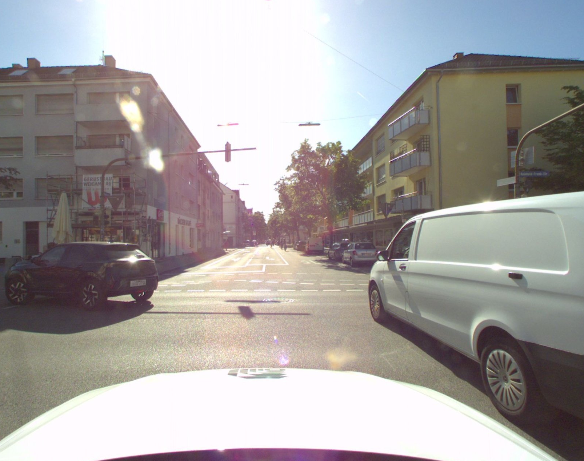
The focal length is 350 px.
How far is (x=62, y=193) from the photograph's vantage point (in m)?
19.6

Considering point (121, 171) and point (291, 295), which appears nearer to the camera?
point (291, 295)

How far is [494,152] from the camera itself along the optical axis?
943 inches

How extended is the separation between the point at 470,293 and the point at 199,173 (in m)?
40.2

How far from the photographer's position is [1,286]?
12.4 meters

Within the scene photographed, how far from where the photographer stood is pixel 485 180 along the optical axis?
23864 millimetres

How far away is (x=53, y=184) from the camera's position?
19.3 m

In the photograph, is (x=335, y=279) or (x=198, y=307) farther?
(x=335, y=279)

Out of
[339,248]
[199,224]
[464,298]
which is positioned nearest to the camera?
[464,298]

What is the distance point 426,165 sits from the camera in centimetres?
2400

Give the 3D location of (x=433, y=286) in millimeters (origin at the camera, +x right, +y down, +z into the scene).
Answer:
(1610, 641, 4311)

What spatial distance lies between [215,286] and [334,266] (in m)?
12.5

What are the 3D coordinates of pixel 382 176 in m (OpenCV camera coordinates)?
(8.25, -5.06, 34.44)

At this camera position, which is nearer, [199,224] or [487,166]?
[487,166]

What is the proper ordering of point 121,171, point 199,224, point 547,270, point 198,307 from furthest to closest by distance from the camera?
point 199,224 > point 121,171 > point 198,307 > point 547,270

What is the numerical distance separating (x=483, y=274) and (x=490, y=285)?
0.13 meters

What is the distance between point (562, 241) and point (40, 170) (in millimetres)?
26774

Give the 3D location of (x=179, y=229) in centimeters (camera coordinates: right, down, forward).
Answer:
(-1013, -9, 3032)

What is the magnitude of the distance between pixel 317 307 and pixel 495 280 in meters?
4.91

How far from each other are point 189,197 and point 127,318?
29.5m

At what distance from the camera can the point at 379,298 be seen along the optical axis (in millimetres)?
6389

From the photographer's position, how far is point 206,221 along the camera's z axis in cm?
4447

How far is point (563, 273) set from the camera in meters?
2.62
